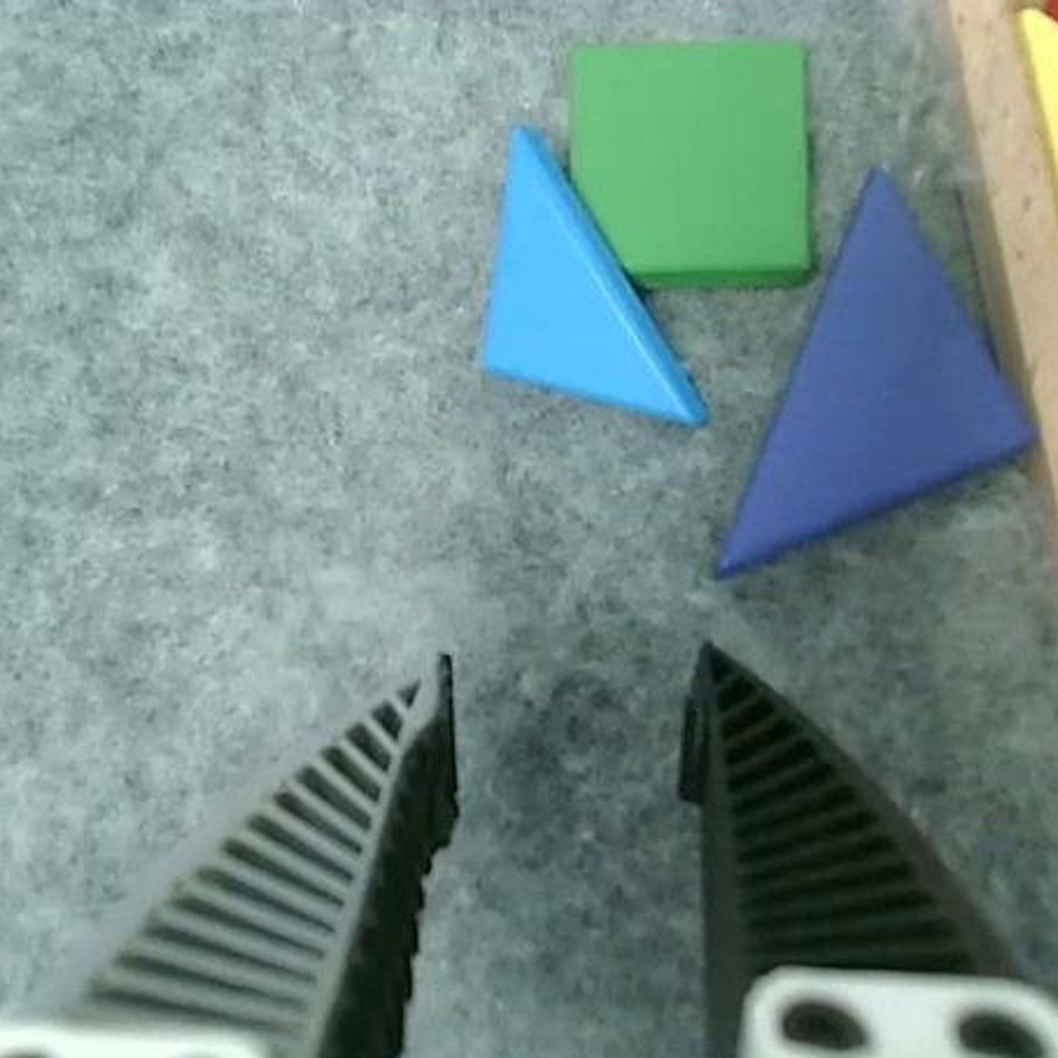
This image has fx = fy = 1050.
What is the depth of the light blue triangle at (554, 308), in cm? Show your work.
Real size ≈ 2.3 cm
Endpoints: (484, 352), (621, 268)
Apparent size = √((621 - 484)² + (352 - 268)²) = 161 px
Depth = focal length · real size / apparent size = 1050 · 2.3 / 161 = 15.0 cm
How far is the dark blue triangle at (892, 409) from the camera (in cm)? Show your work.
Real size ≈ 3.2 cm
Endpoints: (794, 371), (1011, 456)
Apparent size = √((1011 - 794)² + (456 - 371)²) = 233 px
Depth = focal length · real size / apparent size = 1050 · 3.2 / 233 = 14.4 cm
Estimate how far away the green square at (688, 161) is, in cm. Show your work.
Real size ≈ 3.7 cm
Endpoints: (687, 46), (691, 286)
Apparent size = √((691 - 687)² + (286 - 46)²) = 240 px
Depth = focal length · real size / apparent size = 1050 · 3.7 / 240 = 16.2 cm
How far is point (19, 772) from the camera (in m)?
0.155
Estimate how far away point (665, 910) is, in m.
0.141
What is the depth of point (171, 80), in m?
0.177
